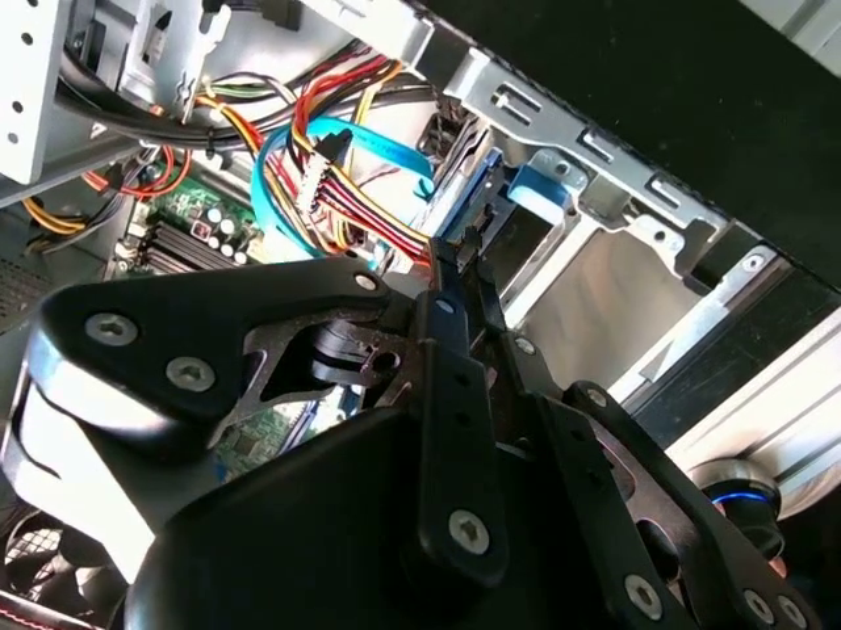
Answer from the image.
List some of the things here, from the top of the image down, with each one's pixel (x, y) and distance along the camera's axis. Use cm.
- black cable: [82, 80], 19.3 cm
- black cable: [157, 131], 23.9 cm
- blue plastic latch: [530, 189], 14.4 cm
- green circuit board: [192, 198], 31.6 cm
- green circuit board: [250, 444], 41.8 cm
- black computer fan: [49, 562], 33.0 cm

